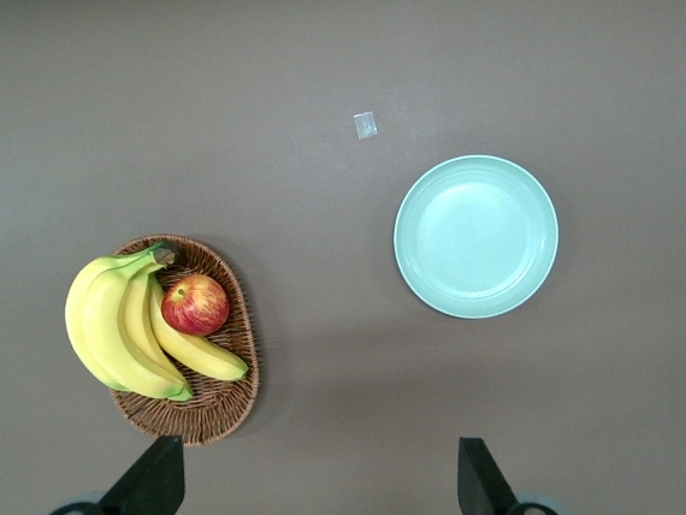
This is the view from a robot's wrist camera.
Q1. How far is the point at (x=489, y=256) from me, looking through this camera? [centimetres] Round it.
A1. 58cm

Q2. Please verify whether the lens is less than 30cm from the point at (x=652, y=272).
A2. No

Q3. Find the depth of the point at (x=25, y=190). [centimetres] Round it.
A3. 62cm

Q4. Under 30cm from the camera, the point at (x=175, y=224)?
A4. No

